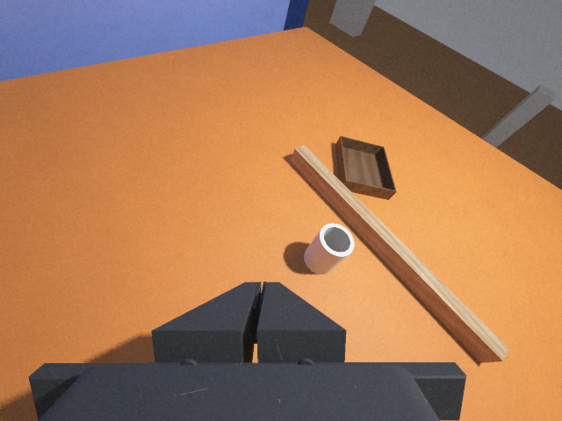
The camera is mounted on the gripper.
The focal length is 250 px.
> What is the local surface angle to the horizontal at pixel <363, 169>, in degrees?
0 degrees
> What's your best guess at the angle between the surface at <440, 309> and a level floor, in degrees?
90 degrees
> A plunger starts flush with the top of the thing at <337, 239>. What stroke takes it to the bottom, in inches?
1.5 in
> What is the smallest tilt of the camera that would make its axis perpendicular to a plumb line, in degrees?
53 degrees
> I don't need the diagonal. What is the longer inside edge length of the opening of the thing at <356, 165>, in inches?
3.3 in
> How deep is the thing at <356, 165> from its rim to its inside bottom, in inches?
0.6 in
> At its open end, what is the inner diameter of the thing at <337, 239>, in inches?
1.0 in
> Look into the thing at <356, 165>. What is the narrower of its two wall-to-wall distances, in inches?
2.6 in
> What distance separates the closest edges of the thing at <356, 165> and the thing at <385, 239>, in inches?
0.5 in
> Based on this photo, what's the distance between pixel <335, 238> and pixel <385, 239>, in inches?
2.5 in
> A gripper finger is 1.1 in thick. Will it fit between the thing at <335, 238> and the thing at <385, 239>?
yes
